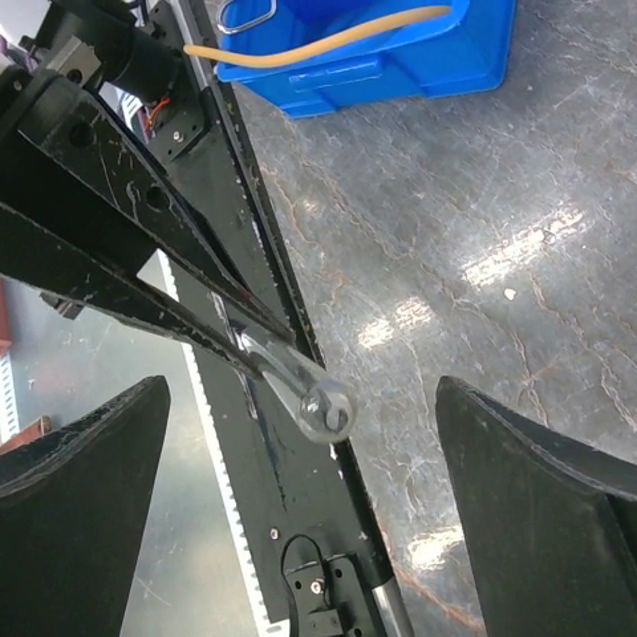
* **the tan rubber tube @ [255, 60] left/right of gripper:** left
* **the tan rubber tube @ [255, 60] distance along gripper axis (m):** 0.285
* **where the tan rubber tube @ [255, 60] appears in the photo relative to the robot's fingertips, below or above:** above
